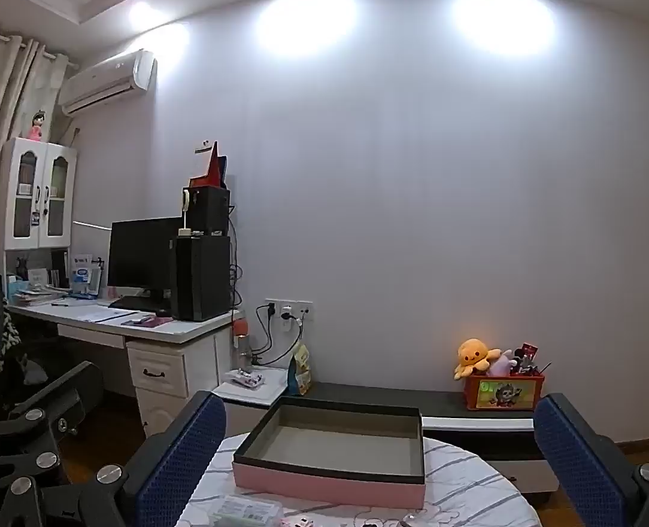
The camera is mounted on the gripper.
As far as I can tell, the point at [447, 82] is 1.5 metres from the camera.
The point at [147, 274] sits 1.7 metres from the camera.
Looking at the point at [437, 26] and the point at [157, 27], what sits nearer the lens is the point at [437, 26].
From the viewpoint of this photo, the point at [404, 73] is 1.6 metres away.
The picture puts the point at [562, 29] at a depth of 1.4 metres.
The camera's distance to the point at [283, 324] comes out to 1.7 metres.
